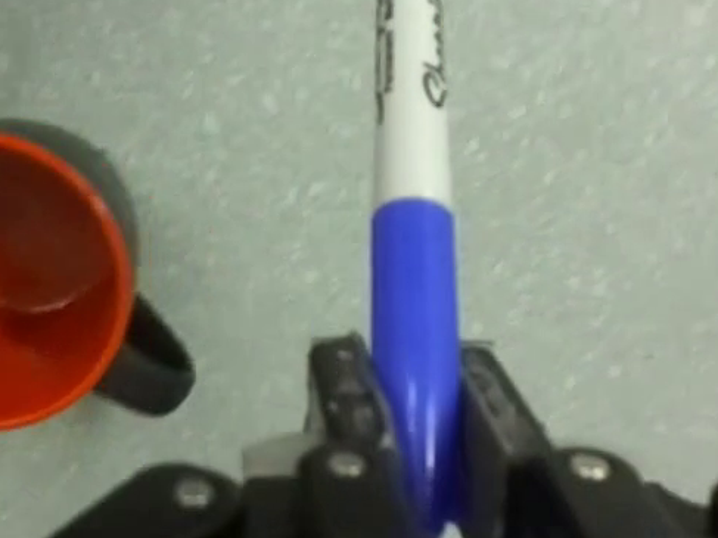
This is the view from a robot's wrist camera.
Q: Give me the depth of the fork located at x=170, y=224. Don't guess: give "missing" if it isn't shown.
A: missing
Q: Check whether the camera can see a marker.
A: yes
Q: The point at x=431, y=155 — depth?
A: 18.0 centimeters
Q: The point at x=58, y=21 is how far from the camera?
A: 36.2 centimeters
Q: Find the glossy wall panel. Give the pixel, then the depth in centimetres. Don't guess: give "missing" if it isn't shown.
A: missing
